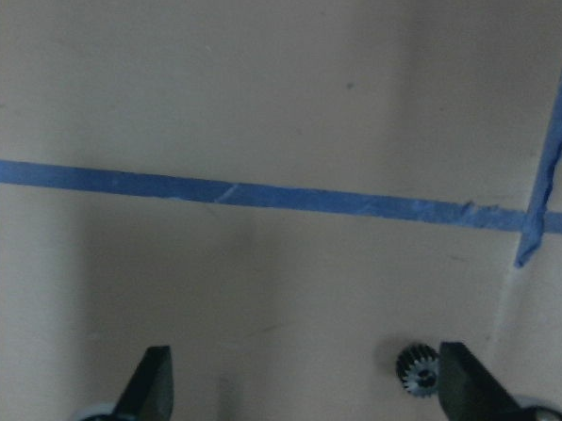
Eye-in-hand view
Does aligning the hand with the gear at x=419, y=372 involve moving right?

yes

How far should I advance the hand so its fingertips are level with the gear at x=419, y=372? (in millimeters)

37

